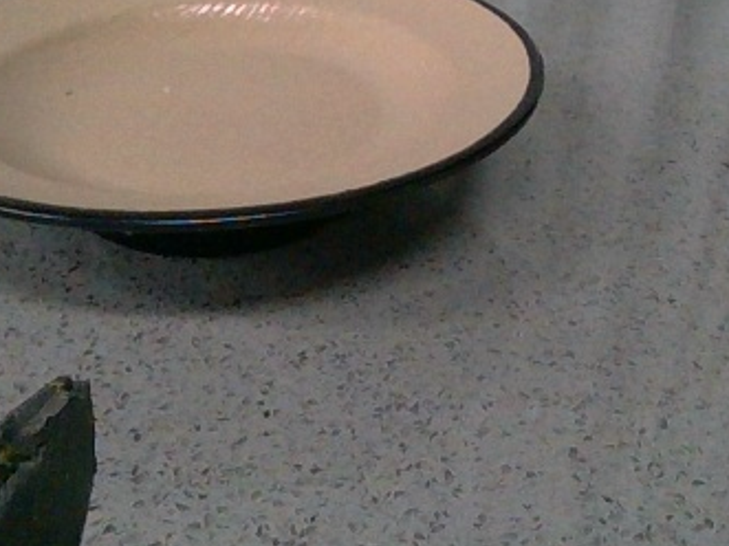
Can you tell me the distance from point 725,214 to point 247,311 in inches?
6.75

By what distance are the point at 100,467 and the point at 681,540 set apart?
0.431 ft

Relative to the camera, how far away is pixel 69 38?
0.34 m

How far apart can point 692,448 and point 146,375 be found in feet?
0.46

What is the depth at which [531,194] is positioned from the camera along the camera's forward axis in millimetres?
317

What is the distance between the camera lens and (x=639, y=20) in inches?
19.03

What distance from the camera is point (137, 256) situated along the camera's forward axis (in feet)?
0.92

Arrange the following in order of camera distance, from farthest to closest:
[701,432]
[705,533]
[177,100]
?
1. [177,100]
2. [701,432]
3. [705,533]

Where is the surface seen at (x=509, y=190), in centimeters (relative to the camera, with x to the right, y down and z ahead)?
(5.3, -3.0, 32.0)

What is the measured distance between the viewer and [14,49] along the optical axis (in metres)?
0.32

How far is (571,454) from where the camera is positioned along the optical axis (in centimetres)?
21.3

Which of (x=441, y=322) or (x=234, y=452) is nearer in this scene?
(x=234, y=452)

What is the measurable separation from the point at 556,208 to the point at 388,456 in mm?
134

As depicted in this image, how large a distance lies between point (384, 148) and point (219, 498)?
13.6 centimetres

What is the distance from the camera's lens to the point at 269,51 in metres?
0.36

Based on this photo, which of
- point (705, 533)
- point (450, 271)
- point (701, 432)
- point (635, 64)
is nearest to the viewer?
point (705, 533)

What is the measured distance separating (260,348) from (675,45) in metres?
0.31

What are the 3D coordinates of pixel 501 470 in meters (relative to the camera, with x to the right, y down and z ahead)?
(0.032, 0.046, 0.209)

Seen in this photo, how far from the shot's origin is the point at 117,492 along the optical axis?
202mm

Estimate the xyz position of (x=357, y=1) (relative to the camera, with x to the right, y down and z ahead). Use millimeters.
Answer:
(-3, -115, 362)

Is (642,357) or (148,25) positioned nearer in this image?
(642,357)

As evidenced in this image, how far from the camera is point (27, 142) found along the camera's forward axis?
0.989 ft

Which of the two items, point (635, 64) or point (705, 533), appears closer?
point (705, 533)
